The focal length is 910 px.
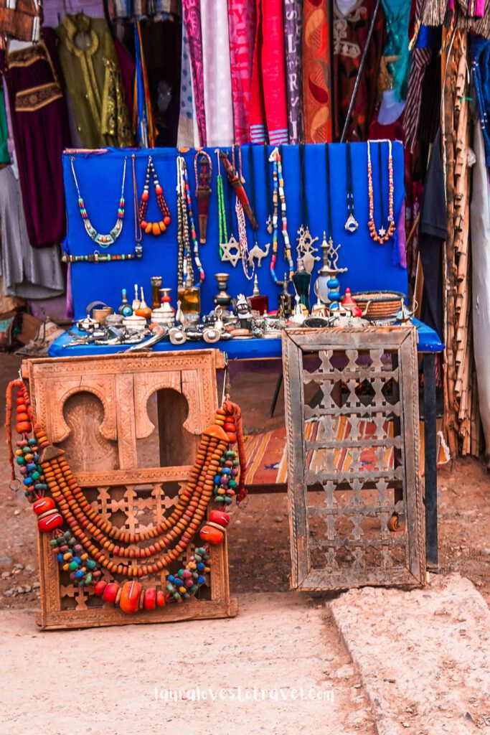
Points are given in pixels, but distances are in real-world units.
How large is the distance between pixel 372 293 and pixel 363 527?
150cm

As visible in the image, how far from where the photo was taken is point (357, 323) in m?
4.04

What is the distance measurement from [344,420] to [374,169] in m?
1.44

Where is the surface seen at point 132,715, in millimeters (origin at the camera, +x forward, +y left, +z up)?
(2973, 370, -1143)

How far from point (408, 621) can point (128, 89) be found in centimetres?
479

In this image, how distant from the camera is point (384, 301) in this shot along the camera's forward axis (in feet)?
14.2

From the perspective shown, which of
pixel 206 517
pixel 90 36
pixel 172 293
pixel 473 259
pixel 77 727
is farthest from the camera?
pixel 90 36

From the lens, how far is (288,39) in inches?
217

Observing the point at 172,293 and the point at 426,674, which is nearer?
the point at 426,674

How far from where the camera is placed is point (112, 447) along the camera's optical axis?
3.93m

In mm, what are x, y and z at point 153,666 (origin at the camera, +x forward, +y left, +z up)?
(3369, 339, -1111)

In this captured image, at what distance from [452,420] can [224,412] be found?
2410mm

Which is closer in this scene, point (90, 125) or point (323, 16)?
point (323, 16)

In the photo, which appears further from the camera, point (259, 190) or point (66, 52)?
point (66, 52)

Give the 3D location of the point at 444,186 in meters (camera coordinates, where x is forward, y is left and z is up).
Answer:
(5.47, -1.21, 1.09)

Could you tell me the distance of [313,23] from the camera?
218 inches

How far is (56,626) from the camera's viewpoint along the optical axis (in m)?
3.87

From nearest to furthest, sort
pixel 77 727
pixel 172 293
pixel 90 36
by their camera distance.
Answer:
pixel 77 727
pixel 172 293
pixel 90 36

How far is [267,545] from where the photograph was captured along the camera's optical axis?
507 centimetres

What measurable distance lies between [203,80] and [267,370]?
3040 mm

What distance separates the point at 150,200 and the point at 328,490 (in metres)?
1.81

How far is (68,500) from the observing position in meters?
3.83

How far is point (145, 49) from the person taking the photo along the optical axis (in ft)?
22.1
